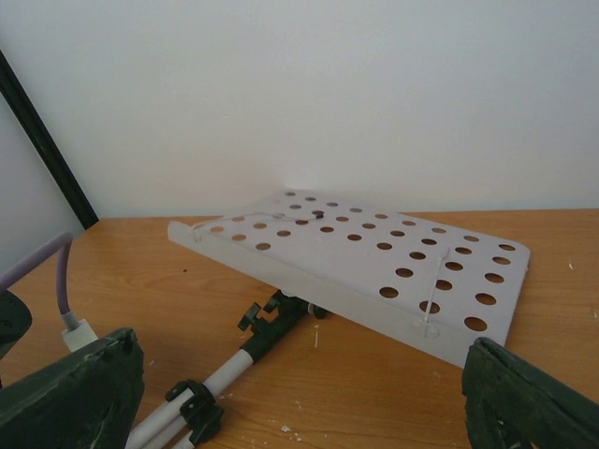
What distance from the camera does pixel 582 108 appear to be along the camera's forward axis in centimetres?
45.6

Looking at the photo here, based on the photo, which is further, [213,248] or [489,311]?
[213,248]

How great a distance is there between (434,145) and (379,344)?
308mm

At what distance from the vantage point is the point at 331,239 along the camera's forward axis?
19.17 inches

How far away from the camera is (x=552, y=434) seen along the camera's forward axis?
6.1 centimetres

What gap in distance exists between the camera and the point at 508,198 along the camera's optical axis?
1.794ft

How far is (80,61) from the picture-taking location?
0.652 meters

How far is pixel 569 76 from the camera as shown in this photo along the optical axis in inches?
17.43

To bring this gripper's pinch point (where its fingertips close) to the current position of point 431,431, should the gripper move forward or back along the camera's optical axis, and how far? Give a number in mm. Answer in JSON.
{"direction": "forward", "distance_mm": 211}

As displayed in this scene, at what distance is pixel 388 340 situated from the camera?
0.395 metres

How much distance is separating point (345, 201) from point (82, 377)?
567 mm

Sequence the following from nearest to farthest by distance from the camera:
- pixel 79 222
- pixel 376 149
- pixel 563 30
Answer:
pixel 563 30 → pixel 376 149 → pixel 79 222

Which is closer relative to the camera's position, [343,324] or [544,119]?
[343,324]

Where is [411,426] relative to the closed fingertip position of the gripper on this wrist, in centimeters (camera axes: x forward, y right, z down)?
(21.9, 9.6, 14.4)

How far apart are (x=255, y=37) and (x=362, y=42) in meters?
0.158

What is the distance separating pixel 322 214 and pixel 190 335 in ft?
0.839

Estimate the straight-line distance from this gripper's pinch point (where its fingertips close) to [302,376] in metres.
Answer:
0.312

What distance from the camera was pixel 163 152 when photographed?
706 mm

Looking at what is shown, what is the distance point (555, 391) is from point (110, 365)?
0.089 metres

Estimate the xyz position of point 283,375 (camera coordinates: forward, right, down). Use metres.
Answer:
(0.386, -0.017, 0.162)

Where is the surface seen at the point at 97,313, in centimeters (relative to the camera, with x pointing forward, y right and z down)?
(54.6, -30.2, 13.7)

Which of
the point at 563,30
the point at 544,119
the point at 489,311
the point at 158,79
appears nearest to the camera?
the point at 489,311

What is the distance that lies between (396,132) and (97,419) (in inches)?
21.04

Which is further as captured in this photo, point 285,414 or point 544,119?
point 544,119

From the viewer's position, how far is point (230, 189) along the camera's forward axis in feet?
2.317

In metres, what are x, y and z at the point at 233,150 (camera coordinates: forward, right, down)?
(0.654, -0.117, -0.129)

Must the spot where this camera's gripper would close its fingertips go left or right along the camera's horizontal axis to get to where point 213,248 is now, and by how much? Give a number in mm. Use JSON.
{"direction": "left", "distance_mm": 105}
